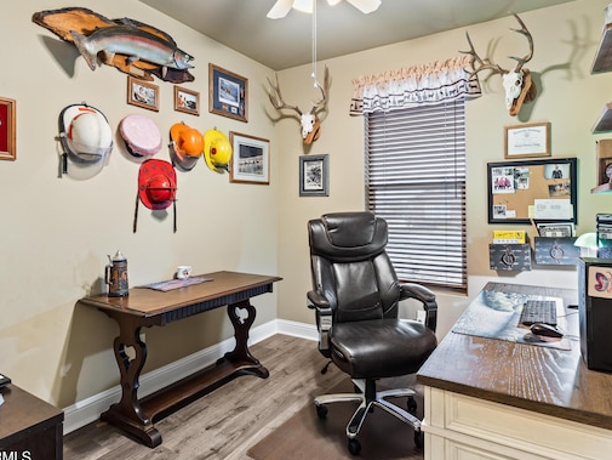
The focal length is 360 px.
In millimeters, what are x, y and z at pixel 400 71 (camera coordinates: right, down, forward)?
(787, -1321, 2961)

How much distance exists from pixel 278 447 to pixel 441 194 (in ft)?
7.07

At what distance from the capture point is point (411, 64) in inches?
116

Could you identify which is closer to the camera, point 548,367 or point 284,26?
point 548,367

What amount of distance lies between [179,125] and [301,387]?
6.85ft

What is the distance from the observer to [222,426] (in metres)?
2.17

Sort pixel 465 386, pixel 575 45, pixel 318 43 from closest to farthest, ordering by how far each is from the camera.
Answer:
pixel 465 386 → pixel 575 45 → pixel 318 43

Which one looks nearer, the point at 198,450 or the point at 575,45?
the point at 198,450

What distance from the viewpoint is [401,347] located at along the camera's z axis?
1.92 meters

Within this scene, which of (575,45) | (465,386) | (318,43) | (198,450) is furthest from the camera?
(318,43)

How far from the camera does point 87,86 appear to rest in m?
2.17

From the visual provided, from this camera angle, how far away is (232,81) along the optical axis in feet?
10.2

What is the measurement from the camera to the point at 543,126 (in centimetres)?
246

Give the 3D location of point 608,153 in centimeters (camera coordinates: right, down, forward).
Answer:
(143, -36, 167)

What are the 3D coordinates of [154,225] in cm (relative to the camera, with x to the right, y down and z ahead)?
(-106, -4, 256)

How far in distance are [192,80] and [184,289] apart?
4.93 feet

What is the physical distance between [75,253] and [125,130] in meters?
0.81

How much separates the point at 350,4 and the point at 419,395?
8.43 feet

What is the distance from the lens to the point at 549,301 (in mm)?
1846

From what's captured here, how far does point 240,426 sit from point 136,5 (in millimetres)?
2761

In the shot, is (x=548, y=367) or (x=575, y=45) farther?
(x=575, y=45)

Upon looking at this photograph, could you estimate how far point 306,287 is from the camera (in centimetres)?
353

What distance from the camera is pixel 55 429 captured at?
109cm
